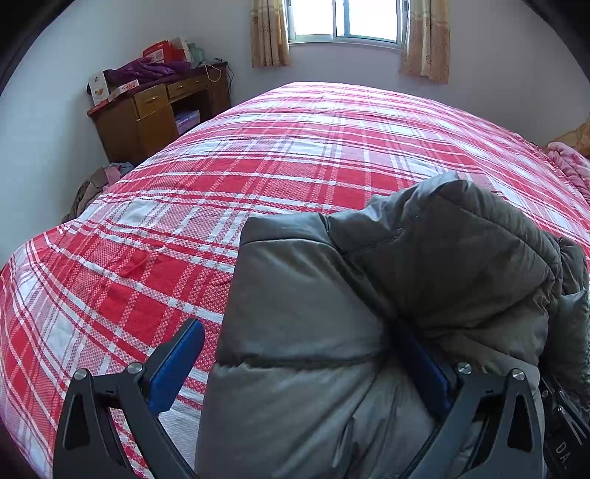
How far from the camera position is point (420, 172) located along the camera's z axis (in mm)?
243

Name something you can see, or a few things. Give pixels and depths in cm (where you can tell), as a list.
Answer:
- wooden desk (155, 118): 102.1 cm
- grey puffer jacket (368, 294): 9.8 cm
- curtained window (346, 22)
- red plaid bed (221, 184): 23.4 cm

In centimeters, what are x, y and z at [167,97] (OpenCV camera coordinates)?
(-83.5, -103.2, 105.2)

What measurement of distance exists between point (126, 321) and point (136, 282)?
0.036m

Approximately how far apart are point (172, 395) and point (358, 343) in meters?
0.081

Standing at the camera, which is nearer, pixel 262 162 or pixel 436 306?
pixel 436 306

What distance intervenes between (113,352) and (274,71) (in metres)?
2.100

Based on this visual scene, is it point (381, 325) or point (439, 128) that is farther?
point (439, 128)

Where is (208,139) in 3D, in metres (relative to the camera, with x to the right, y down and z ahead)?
(-0.153, -0.203, 0.346)

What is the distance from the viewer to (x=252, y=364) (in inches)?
3.12

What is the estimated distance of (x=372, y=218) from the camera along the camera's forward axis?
98 millimetres

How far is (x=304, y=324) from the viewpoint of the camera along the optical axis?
87mm

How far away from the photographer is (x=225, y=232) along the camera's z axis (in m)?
0.184

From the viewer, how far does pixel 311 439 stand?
0.061 metres

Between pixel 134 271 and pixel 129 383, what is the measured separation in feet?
0.461

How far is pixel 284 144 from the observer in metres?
0.294

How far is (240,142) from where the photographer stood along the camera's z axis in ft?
1.025

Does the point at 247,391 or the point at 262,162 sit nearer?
the point at 247,391
